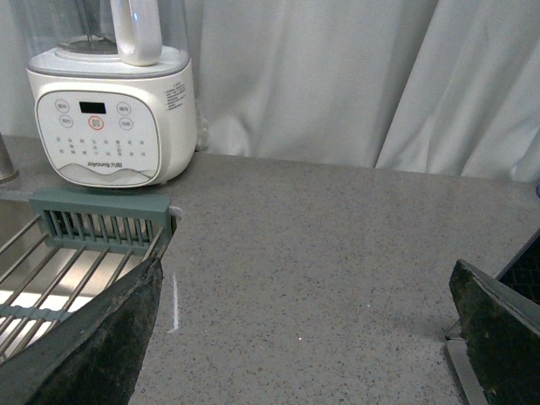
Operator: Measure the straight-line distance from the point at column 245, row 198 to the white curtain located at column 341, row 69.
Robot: Approximately 10.0 inches
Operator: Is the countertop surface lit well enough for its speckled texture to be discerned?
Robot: Yes, the lighting is sufficient for the speckles on the countertop to be discerned.
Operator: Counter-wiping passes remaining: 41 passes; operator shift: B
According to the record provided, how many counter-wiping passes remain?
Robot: According to the record, 41 passes remain.
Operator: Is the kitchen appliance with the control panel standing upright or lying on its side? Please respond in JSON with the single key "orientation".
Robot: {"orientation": "upright"}
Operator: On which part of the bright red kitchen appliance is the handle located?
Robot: The appliance is white, not red.
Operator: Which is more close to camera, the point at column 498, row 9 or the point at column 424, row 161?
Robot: The point at column 498, row 9
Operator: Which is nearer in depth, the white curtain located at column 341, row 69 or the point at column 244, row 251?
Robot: The point at column 244, row 251
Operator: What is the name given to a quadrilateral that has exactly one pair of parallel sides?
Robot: A trapezoid (or trapezium in British usage).
